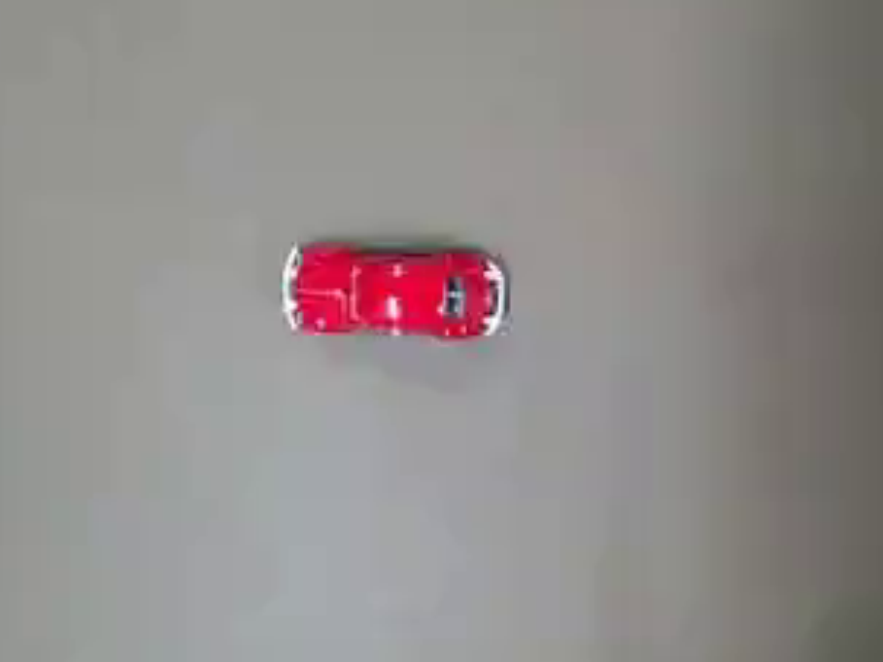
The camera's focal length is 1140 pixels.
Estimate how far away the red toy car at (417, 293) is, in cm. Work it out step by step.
Physical size ≈ 11.8 cm
Opposite edges: (283, 290), (505, 295)
Size in pixels = √((505 − 283)² + (295 − 290)²) = 222 px
Distance = focal length × physical size ÷ size in pixels = 1140 × 11.8 ÷ 222 = 60.6 cm
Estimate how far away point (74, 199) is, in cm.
60.9
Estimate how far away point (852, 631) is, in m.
0.646
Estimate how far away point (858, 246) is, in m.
0.612
